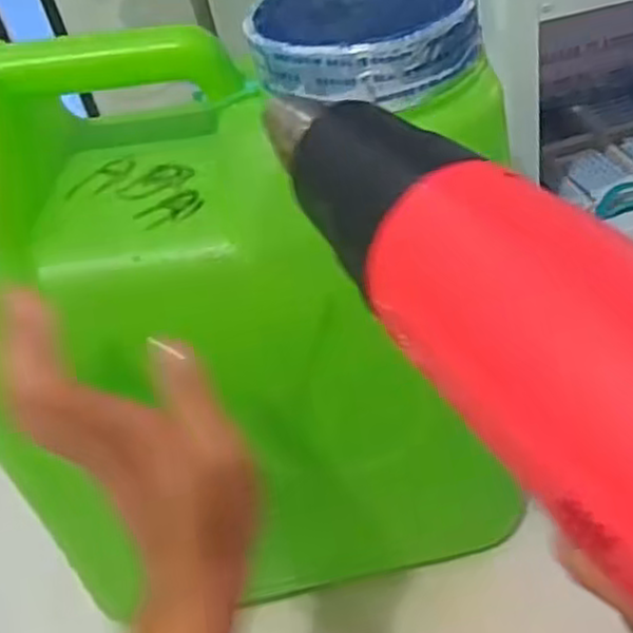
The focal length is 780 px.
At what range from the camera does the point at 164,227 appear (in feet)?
1.337

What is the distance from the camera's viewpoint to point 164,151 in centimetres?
44.6

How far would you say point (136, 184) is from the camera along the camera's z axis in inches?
16.98

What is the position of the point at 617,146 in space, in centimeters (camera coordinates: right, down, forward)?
(33.0, -18.7, 80.7)

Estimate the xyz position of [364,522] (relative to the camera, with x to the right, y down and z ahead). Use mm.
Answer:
(37, 143, 565)

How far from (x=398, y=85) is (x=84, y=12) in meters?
0.511

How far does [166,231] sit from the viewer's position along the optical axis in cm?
40.7

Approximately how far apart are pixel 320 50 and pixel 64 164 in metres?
0.166

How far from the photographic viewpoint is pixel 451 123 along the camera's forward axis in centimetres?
36.2

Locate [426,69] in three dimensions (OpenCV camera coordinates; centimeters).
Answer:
(5.3, -11.8, 36.0)

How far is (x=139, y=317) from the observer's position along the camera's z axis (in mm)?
402

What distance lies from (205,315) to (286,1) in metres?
0.171

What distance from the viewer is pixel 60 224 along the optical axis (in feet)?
1.360

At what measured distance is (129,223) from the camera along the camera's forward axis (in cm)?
40.8

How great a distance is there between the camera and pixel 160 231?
40.7 centimetres
